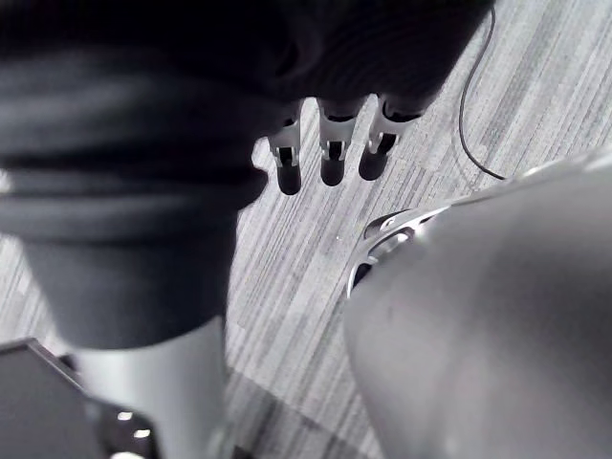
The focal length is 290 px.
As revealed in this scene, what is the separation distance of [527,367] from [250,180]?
103 mm

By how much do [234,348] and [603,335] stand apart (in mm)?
819

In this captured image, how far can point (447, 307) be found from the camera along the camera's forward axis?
0.406 ft

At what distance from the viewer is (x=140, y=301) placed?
0.203 ft

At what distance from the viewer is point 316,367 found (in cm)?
77.4

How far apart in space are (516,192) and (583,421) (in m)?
0.104

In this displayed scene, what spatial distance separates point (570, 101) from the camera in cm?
64.7

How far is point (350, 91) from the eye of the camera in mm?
72

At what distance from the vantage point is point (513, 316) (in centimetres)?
10.3

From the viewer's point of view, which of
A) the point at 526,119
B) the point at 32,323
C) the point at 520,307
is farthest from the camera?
the point at 32,323

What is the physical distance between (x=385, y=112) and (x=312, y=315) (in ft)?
2.302

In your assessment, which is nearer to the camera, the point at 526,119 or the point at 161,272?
the point at 161,272

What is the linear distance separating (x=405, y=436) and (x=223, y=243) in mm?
109

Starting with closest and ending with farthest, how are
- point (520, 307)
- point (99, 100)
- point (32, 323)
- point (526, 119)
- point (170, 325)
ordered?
point (99, 100)
point (170, 325)
point (520, 307)
point (526, 119)
point (32, 323)

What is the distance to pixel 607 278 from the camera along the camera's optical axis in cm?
8.1

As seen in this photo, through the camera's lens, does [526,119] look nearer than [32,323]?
Yes

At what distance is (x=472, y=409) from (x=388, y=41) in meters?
0.112

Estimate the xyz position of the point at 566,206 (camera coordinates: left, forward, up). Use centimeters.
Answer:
(-10.2, 10.9, 1.3)

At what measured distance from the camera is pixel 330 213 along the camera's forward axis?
29.08 inches

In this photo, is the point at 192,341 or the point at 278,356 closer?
the point at 192,341

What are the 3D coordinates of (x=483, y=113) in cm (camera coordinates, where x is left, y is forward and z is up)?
(-42.5, 66.2, 29.3)

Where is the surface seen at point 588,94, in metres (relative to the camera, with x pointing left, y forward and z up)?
(-0.663, 0.642, 0.335)

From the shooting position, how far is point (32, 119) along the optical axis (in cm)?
4.6
